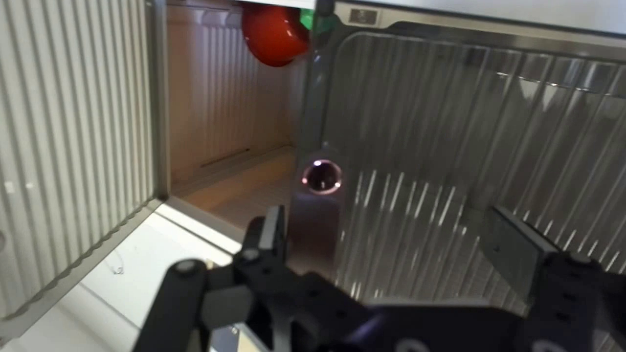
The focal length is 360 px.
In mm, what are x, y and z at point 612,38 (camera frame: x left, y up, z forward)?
(-129, 60, 155)

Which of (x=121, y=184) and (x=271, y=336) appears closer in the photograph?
(x=271, y=336)

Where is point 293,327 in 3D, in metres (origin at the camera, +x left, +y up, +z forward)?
(0.006, -0.040, 0.095)

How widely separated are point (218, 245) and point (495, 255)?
26.5 centimetres

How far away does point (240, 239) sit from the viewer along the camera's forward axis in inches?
13.28

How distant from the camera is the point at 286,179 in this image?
0.52 m

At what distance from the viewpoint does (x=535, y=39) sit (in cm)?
17.2

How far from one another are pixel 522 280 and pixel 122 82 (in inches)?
12.12

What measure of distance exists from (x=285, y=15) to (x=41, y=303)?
328mm

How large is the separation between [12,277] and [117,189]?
0.353 feet

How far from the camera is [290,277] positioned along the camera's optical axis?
0.328 feet

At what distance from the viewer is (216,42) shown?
42.1 cm

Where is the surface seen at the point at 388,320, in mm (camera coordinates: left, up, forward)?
(-16, -32, 79)

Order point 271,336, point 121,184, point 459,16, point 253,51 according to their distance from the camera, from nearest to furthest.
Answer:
point 271,336 < point 459,16 < point 121,184 < point 253,51

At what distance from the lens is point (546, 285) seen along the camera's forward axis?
0.311 ft

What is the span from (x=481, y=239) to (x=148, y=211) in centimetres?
30.5

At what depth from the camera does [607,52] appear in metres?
0.16

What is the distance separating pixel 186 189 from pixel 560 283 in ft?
1.28

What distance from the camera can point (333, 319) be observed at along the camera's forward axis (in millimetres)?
83

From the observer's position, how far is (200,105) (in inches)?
16.93

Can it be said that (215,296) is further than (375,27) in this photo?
No

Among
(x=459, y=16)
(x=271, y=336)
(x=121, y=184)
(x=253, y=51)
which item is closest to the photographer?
(x=271, y=336)

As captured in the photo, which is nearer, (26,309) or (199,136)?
(26,309)
